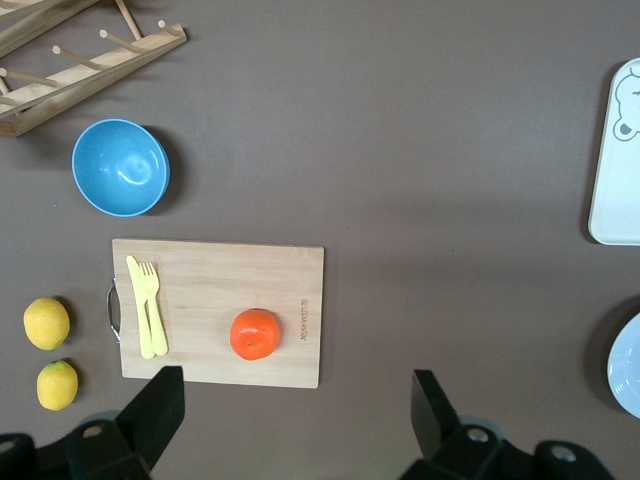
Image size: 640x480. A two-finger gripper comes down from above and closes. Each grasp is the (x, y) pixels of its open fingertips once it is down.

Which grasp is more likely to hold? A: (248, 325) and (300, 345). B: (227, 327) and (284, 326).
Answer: B

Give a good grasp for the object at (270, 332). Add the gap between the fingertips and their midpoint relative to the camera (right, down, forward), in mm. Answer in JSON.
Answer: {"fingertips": [[228, 321], [282, 344]], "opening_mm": 90, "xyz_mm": [-103, 137, 597]}

